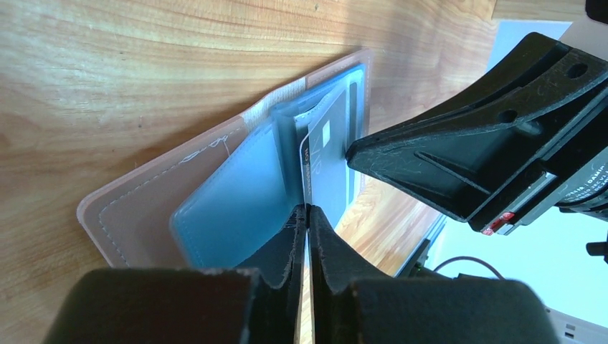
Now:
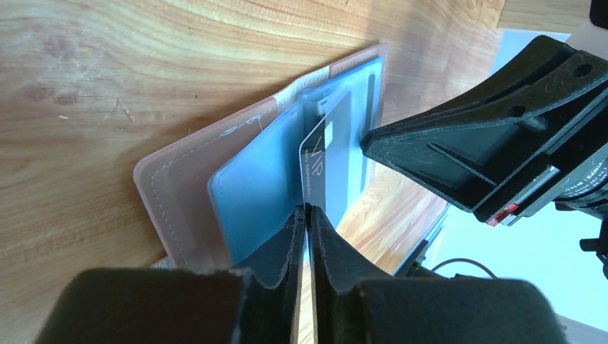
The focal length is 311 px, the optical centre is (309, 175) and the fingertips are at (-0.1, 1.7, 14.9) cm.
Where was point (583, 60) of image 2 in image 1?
[578, 59]
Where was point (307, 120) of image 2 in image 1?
[285, 135]
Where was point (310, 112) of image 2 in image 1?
[286, 127]
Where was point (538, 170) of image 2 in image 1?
[533, 177]
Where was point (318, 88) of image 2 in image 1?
[293, 101]
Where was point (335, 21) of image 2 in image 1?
[304, 28]
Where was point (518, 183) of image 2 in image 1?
[512, 191]
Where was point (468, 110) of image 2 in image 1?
[457, 115]
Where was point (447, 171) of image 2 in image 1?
[438, 180]
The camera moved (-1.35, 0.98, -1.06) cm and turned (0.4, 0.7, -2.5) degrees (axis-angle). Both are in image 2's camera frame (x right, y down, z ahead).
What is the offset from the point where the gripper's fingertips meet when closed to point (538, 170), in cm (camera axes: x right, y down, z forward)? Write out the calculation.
In image 1: (533, 177)
Lens distortion: small
With the camera's turn undone = (533, 177) rotated by (-0.4, -0.7, 2.5) degrees = (527, 189)
Shift in y = 189 - 170 = 19 px
Pixels from centre = 189 - 175 = 14 px
Depth = (focal length · move down - pixels from centre · move ahead) / shift = (311 · 0.98 - 14 · (-1.06)) / 19 = (304.78 - (-14.84)) / 19 = 319.62 / 19 = 16.8 cm
Right of the camera ≈ 12.6 cm
Down from the camera ≈ -0.3 cm
From the fingertips = (right, down, depth) - fingertips = (12.6, -0.3, 16.8) - (-0.1, 1.7, 14.9) = (12.7, -2.0, 1.9) cm
Between the fingers? no
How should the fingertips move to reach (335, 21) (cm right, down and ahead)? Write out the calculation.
In image 1: (304, 28)
Lens distortion: small
With the camera's turn undone = (304, 28) rotated by (-0.4, -0.7, 2.5) degrees = (307, 30)
Shift in x = 307 - 335 = -28 px
Pixels from centre = 307 - 309 = -2 px
Depth = (focal length · move right - pixels from centre · move ahead) / shift = (311 · (-1.35) - (-2) · (-1.06)) / (-28) = (-419.85 - 2.12) / (-28) = -421.97 / (-28) = 15.1 cm
Right of the camera = (x - centre x) · depth / focal length = (335 - 309) · 15.1 / 311 = 1.3 cm
Down from the camera = (y - centre y) · depth / focal length = (21 - 175) · 15.1 / 311 = -7.5 cm
From the fingertips = (right, down, depth) - fingertips = (1.3, -7.5, 15.1) - (-0.1, 1.7, 14.9) = (1.4, -9.2, 0.2) cm
Between the fingers? no
